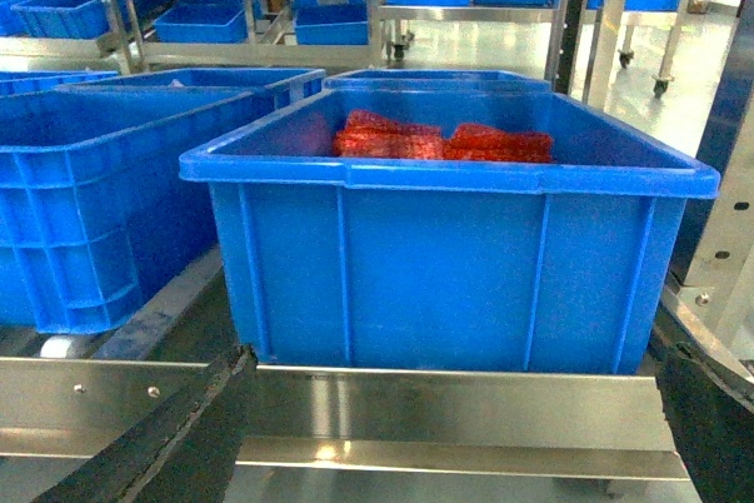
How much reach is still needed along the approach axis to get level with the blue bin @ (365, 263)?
0.217 m
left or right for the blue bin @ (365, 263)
left
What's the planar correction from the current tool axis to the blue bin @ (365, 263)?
left 0.042 m and down 0.114 m
